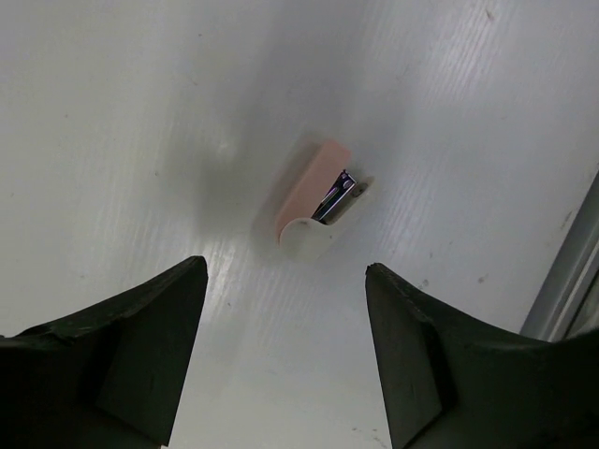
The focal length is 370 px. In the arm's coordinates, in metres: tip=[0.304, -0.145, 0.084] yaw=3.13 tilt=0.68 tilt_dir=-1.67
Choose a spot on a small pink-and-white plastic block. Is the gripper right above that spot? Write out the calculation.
Small pink-and-white plastic block: pixel (304, 201)
Spot straight below the gripper: (281, 239)
Gap right in the picture ≈ 0.012 m
Gap up in the picture ≈ 0.021 m
Picture right, in the arm's axes = (cos(yaw), sin(yaw)) = (cos(3.13), sin(3.13)) = (-1.000, 0.012)
Picture up, in the arm's axes = (-sin(yaw), cos(yaw)) = (-0.012, -1.000)
Move = gap right × picture right + gap up × picture up = 0.012 × (-1.000, 0.012) + 0.021 × (-0.012, -1.000) = (-0.012, -0.021) m
Goal = tip + move = (0.304, -0.145) + (-0.012, -0.021) = (0.292, -0.166) m
Distance to move = √((-0.012)² + (-0.021)²) = 0.024 m
Lined up (within 0.02 m)? 0.024 ≥ 0.02, so no
